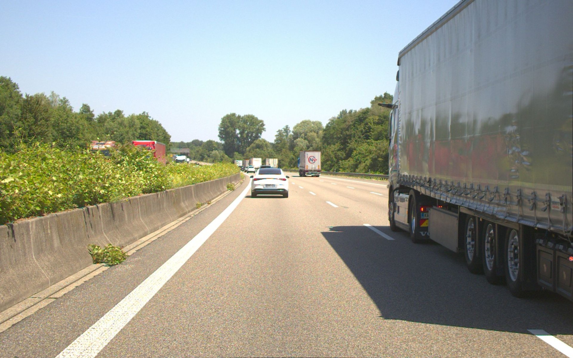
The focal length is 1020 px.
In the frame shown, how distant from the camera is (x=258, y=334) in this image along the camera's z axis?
922cm

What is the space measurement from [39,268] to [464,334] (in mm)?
5473

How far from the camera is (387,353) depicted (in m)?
8.16

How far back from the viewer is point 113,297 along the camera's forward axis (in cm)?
1158

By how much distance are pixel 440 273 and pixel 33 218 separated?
565 cm

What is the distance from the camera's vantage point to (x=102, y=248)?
15.7m

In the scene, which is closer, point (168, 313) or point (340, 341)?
point (340, 341)

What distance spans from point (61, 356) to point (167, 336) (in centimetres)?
116

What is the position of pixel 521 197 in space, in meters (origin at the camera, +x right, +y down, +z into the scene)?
(2.64, 0.25, 11.38)

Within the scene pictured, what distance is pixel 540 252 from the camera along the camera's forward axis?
10865mm

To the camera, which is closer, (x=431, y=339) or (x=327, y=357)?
(x=327, y=357)

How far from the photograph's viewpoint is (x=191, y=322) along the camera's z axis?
9886 mm

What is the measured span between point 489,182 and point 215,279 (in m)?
3.80

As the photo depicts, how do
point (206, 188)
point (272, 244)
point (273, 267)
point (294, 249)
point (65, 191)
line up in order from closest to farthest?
1. point (65, 191)
2. point (273, 267)
3. point (294, 249)
4. point (272, 244)
5. point (206, 188)

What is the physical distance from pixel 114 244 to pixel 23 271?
5657mm

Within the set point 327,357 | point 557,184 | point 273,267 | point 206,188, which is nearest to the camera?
point 327,357

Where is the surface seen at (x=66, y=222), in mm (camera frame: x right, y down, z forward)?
(-3025, 644, 14173)

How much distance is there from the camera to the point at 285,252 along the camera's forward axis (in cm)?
1779

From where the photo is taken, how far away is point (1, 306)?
1018 cm

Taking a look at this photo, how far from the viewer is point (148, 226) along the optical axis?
2173 cm

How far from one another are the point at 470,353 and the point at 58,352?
333 cm

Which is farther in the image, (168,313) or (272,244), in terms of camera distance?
(272,244)

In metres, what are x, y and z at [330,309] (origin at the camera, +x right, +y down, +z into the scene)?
(0.48, 1.41, 10.88)
